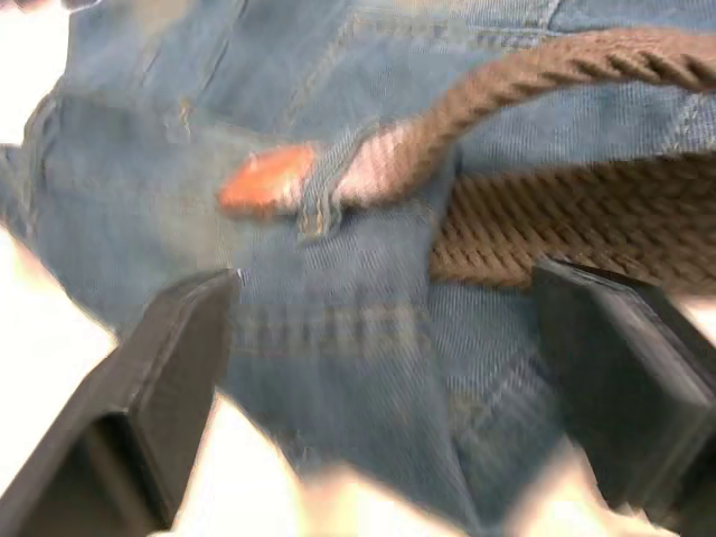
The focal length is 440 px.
The point at (611, 363) vs the point at (464, 293): is the first one nearer the camera?
Yes.
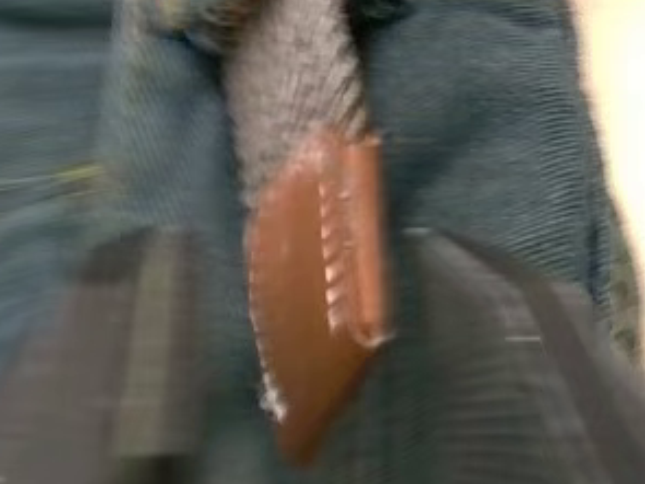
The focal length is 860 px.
The point at (558, 112) vs the point at (66, 349): is the first one nearer the camera?
No.
